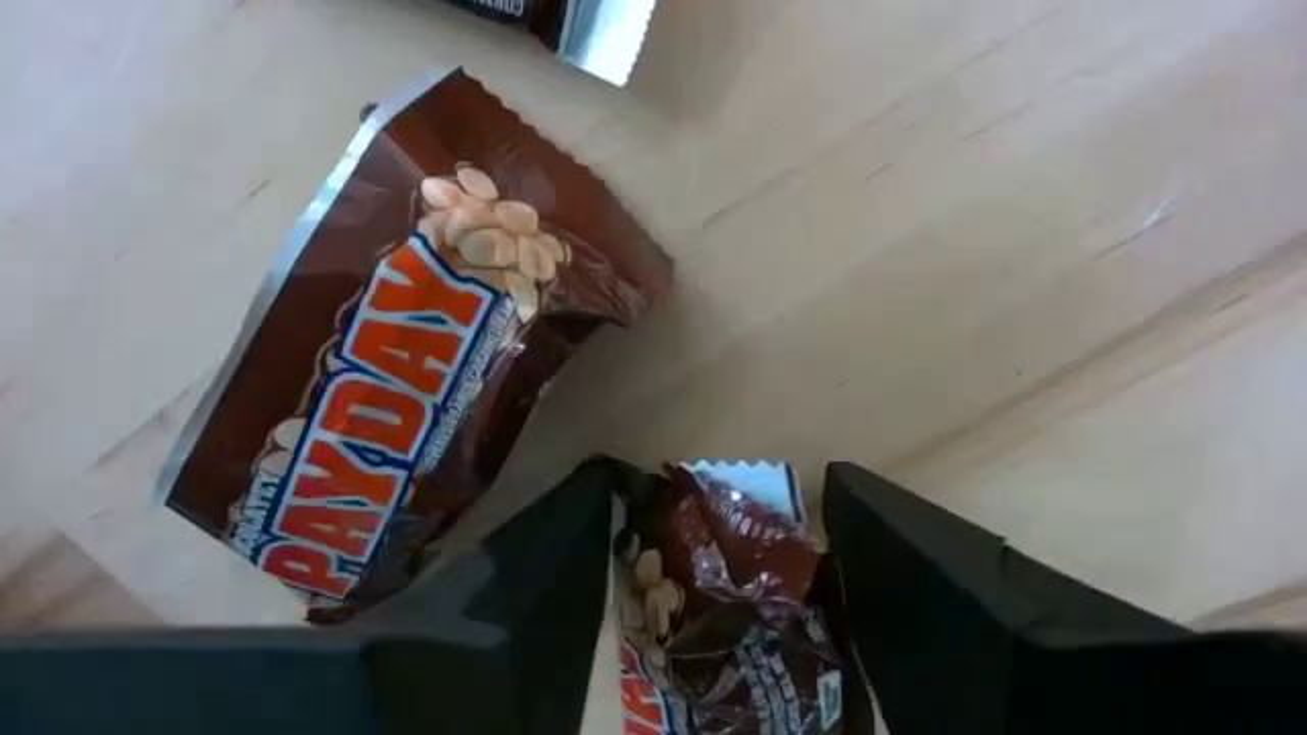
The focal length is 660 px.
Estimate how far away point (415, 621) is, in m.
0.06
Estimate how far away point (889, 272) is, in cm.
9.6
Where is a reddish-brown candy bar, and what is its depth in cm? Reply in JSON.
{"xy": [470, 254], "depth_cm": 7.6}
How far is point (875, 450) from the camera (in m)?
0.11
